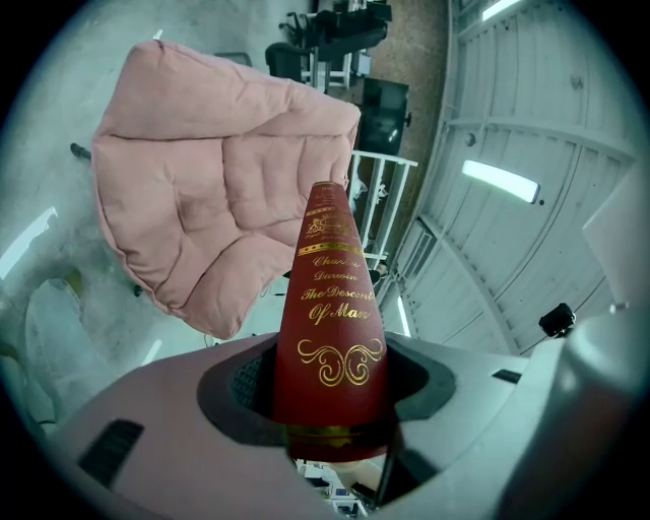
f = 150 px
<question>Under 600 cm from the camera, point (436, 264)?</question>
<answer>yes</answer>
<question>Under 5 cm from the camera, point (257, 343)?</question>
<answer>no</answer>
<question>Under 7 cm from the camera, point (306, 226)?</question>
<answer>no</answer>
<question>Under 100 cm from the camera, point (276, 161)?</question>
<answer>yes</answer>
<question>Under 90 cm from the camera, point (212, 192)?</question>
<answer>yes</answer>
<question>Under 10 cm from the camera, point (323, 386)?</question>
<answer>yes</answer>
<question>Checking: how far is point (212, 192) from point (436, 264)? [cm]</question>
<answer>As the crow flies, point (212, 192) to point (436, 264) is 332.9 cm.</answer>
